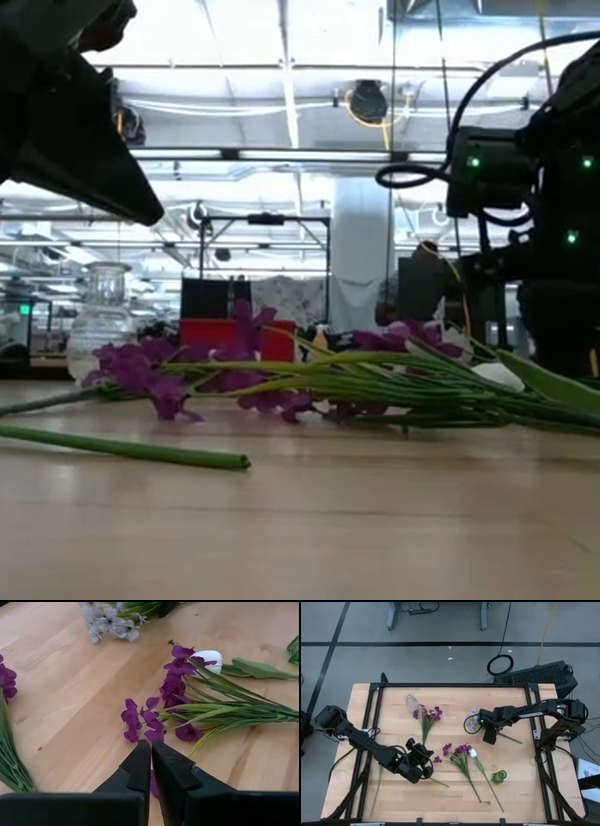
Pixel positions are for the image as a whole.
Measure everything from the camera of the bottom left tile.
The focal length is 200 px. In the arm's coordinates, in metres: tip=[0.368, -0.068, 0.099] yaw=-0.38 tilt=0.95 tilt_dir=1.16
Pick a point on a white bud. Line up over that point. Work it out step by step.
White bud: pixel (210, 657)
Going straight down, the gripper lands at: (135, 796)
Gap right in the image: about 0.097 m
Gap up in the image: about 0.167 m
Image right, in the arm's axes = (cos(yaw), sin(yaw)) = (cos(-0.38), sin(-0.38)) = (0.929, -0.371)
Image up, in the arm's axes = (-sin(yaw), cos(yaw)) = (0.371, 0.929)
Move = gap right * image right + gap up * image up = 0.097 * (0.929, -0.371) + 0.167 * (0.371, 0.929) = (0.152, 0.119) m
Target = tip + move = (0.368, -0.068) + (0.152, 0.119) = (0.520, 0.051) m
Length of the move = sqrt(0.152^2 + 0.119^2) = 0.193 m
Lined up already (within 0.02 m)? 0.193 >= 0.02, so no
